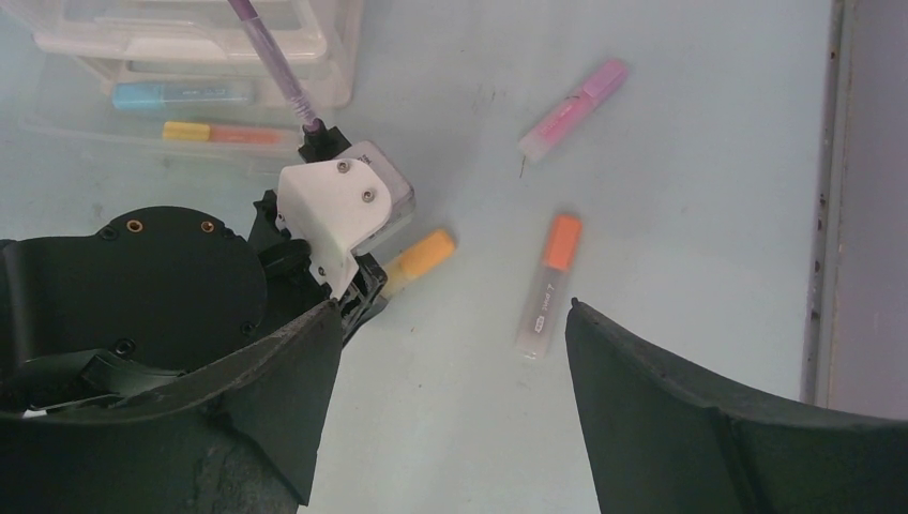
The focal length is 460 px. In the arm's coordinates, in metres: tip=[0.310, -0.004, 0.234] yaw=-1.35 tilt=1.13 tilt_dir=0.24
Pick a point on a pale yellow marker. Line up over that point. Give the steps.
Pale yellow marker: pixel (429, 252)
Going straight down, the gripper lands at: (467, 346)
Gap right in the image: about -0.029 m
Gap up in the image: about 0.073 m
Image right, in the arm's axes = (cos(yaw), sin(yaw)) = (cos(-1.35), sin(-1.35)) = (0.219, -0.976)
Image up, in the arm's axes = (-sin(yaw), cos(yaw)) = (0.976, 0.219)
Move = gap right * image right + gap up * image up = -0.029 * (0.219, -0.976) + 0.073 * (0.976, 0.219) = (0.065, 0.044) m
Goal = tip + move = (0.310, -0.004) + (0.065, 0.044) = (0.375, 0.040) m
Distance to move = sqrt(0.065^2 + 0.044^2) = 0.078 m
Lined up before the move (within 0.02 m)? 0.078 >= 0.02, so no
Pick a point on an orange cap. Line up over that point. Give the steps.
Orange cap: pixel (565, 230)
Going straight down, the gripper lands at: (467, 346)
Gap right in the image: about 0.080 m
Gap up in the image: about 0.090 m
Image right, in the arm's axes = (cos(yaw), sin(yaw)) = (cos(-1.35), sin(-1.35)) = (0.219, -0.976)
Image up, in the arm's axes = (-sin(yaw), cos(yaw)) = (0.976, 0.219)
Move = gap right * image right + gap up * image up = 0.080 * (0.219, -0.976) + 0.090 * (0.976, 0.219) = (0.105, -0.058) m
Goal = tip + move = (0.310, -0.004) + (0.105, -0.058) = (0.415, -0.062) m
Distance to move = sqrt(0.105^2 + (-0.058)^2) = 0.120 m
Lined up before the move (within 0.02 m)? 0.120 >= 0.02, so no
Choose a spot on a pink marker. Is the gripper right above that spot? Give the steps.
Pink marker: pixel (562, 120)
Going straight down, the gripper lands at: (467, 346)
Gap right in the image: about 0.083 m
Gap up in the image: about 0.187 m
Image right, in the arm's axes = (cos(yaw), sin(yaw)) = (cos(-1.35), sin(-1.35)) = (0.219, -0.976)
Image up, in the arm's axes = (-sin(yaw), cos(yaw)) = (0.976, 0.219)
Move = gap right * image right + gap up * image up = 0.083 * (0.219, -0.976) + 0.187 * (0.976, 0.219) = (0.201, -0.040) m
Goal = tip + move = (0.310, -0.004) + (0.201, -0.040) = (0.511, -0.044) m
Distance to move = sqrt(0.201^2 + (-0.040)^2) = 0.205 m
Lined up (within 0.02 m)? 0.205 >= 0.02, so no
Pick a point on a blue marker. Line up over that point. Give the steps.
Blue marker: pixel (137, 95)
Going straight down, the gripper lands at: (467, 346)
Gap right in the image: about -0.283 m
Gap up in the image: about 0.211 m
Image right, in the arm's axes = (cos(yaw), sin(yaw)) = (cos(-1.35), sin(-1.35)) = (0.219, -0.976)
Image up, in the arm's axes = (-sin(yaw), cos(yaw)) = (0.976, 0.219)
Move = gap right * image right + gap up * image up = -0.283 * (0.219, -0.976) + 0.211 * (0.976, 0.219) = (0.144, 0.322) m
Goal = tip + move = (0.310, -0.004) + (0.144, 0.322) = (0.454, 0.318) m
Distance to move = sqrt(0.144^2 + 0.322^2) = 0.353 m
Lined up before the move (within 0.02 m)? 0.353 >= 0.02, so no
